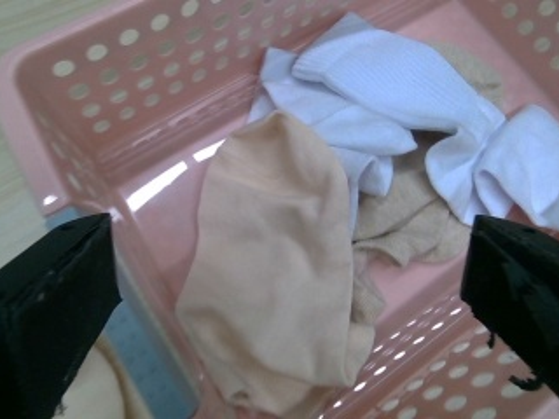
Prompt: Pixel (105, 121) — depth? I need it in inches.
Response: About 8 inches.

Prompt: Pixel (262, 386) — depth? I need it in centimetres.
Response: I'd estimate 17 centimetres.

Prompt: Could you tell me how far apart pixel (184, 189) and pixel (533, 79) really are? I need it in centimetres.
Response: The distance is about 24 centimetres.

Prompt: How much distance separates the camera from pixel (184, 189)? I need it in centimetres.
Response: It's 21 centimetres away.

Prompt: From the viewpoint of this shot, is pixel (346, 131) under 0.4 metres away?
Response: Yep

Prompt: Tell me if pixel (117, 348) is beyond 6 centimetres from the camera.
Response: Yep

